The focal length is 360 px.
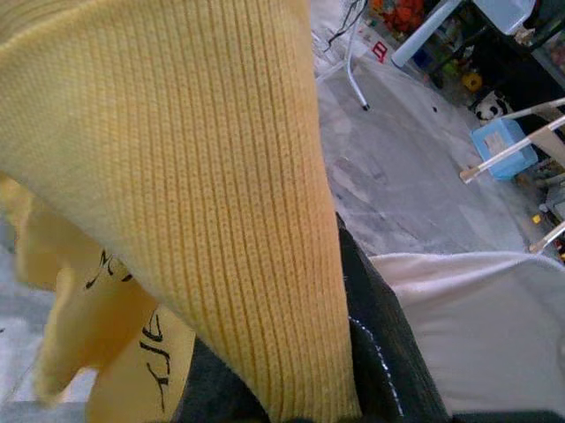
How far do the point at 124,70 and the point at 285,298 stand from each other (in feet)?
0.152

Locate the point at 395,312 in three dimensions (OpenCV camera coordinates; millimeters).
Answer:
(20, 19, 63)

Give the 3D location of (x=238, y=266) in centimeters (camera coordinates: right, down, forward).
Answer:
(-0.7, 1.0, 5.7)

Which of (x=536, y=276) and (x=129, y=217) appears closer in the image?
(x=129, y=217)

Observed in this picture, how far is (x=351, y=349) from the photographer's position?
0.061 meters

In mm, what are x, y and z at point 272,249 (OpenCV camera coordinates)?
(-1, 7, 58)

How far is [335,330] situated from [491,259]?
0.335 meters

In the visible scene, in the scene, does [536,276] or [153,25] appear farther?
[536,276]

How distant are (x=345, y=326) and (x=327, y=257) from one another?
0.040 feet

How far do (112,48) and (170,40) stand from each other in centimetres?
1.1

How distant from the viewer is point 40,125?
6.8cm

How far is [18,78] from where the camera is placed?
6.7cm

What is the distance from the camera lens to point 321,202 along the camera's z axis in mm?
62

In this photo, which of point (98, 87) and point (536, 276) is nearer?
point (98, 87)

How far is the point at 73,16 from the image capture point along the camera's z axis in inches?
2.43

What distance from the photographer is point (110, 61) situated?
2.39 inches

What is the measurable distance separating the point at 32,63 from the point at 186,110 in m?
0.032

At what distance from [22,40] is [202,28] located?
0.035 meters

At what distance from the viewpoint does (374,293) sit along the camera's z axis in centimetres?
6.5

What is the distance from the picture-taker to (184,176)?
58 millimetres

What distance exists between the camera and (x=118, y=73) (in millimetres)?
61
